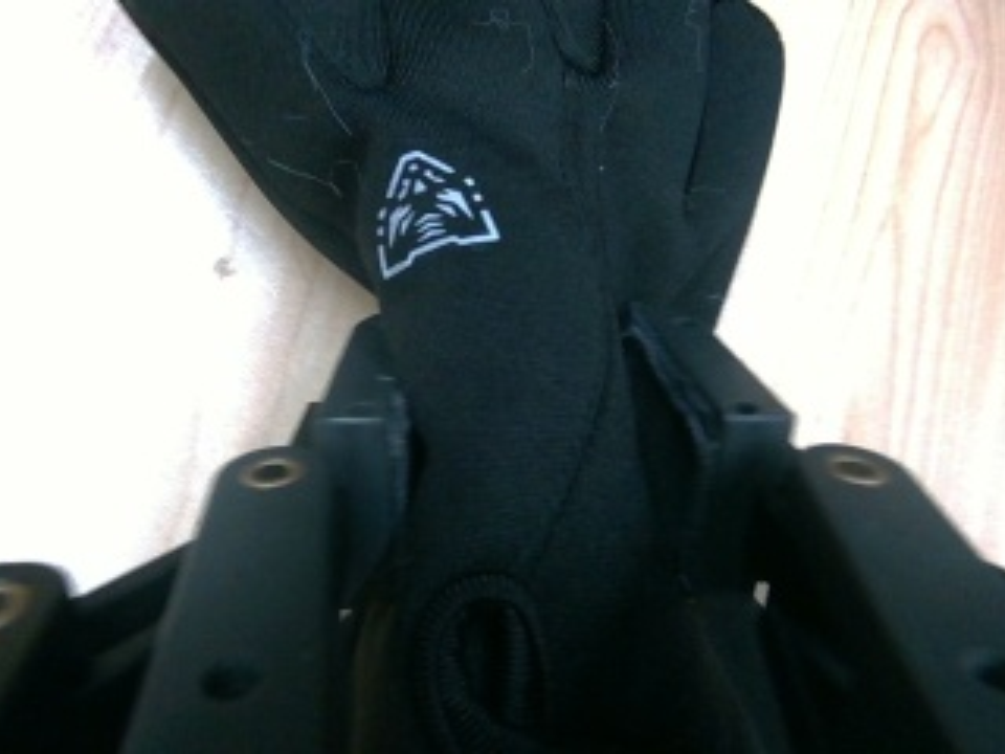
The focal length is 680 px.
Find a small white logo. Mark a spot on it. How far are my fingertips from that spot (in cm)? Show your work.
Where the fingertips would meet: pixel (538, 389), depth ~ 11.2 cm
Small white logo: pixel (434, 215), depth ~ 8.8 cm
Ahead = object depth - fingertip depth = 8.8 - 11.2 = -2.4 cm
Right of the fingertips ~ -1.5 cm
Down from the fingertips ~ -2.3 cm
Distance = sqrt(ahead**2 + right**2 + down**2) = sqrt((-2.4)**2 + (-1.5)**2 + (-2.3)**2) = 3.6 cm
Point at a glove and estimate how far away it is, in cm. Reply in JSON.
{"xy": [507, 152], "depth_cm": 9.1}
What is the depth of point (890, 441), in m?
0.13
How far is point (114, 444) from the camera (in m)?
0.10
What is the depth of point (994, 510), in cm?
12.6
